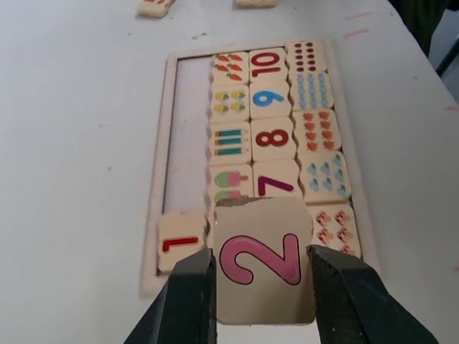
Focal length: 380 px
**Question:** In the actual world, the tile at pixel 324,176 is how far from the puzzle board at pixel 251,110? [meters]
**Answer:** 0.072 m

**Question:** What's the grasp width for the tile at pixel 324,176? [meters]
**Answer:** 0.028 m

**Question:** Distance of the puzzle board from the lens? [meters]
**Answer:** 0.258 m

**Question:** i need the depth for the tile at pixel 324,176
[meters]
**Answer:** 0.225 m

